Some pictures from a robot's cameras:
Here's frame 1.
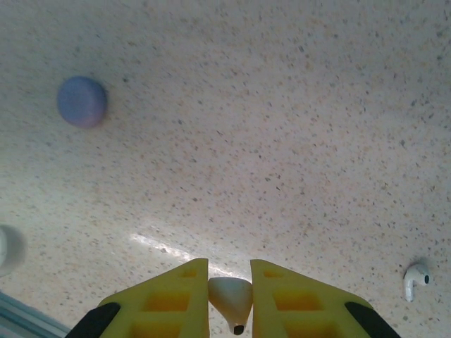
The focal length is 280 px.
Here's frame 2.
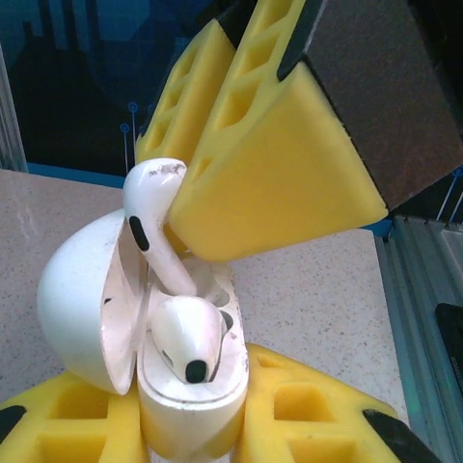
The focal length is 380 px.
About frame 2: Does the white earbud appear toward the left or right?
left
